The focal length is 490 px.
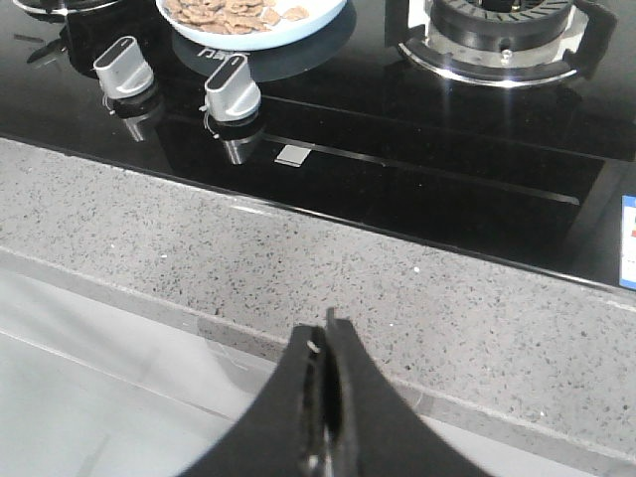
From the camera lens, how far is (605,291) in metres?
0.270

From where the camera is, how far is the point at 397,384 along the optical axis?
251mm

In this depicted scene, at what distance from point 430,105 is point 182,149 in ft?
0.610

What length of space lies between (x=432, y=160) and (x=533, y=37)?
13.3 centimetres

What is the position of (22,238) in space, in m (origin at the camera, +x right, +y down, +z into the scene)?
(-0.194, 0.008, 0.328)

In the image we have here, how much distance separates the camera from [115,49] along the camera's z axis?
38.0cm

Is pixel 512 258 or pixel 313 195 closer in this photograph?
pixel 512 258

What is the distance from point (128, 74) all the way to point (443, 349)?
306 mm

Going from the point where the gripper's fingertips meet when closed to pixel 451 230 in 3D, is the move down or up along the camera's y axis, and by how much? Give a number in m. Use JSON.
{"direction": "up", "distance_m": 0.030}

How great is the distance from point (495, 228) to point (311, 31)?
0.758ft

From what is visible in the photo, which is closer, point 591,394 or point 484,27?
point 591,394

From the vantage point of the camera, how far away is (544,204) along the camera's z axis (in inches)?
11.85

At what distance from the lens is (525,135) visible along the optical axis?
13.24 inches

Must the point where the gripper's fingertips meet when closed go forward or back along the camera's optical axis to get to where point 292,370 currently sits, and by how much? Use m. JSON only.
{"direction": "back", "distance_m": 0.026}

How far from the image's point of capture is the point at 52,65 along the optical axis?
443 mm

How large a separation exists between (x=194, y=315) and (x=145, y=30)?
30.8cm

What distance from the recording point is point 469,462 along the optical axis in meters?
0.063

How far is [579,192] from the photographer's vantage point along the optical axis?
0.304 meters

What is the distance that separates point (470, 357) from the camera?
0.836 ft

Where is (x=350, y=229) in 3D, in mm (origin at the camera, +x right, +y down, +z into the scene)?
(22, 1, 309)

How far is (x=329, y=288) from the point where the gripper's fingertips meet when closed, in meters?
0.170

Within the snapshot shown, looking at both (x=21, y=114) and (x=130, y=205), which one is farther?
(x=21, y=114)

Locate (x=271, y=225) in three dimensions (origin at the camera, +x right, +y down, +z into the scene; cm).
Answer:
(-2.8, -0.1, 31.7)

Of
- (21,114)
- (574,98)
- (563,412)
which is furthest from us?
(21,114)

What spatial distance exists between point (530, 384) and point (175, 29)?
41.2 cm

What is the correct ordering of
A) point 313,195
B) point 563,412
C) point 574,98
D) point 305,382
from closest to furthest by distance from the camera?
point 305,382
point 563,412
point 313,195
point 574,98

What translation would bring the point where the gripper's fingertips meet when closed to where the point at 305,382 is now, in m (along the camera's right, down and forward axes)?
(-0.005, -0.005, -0.031)
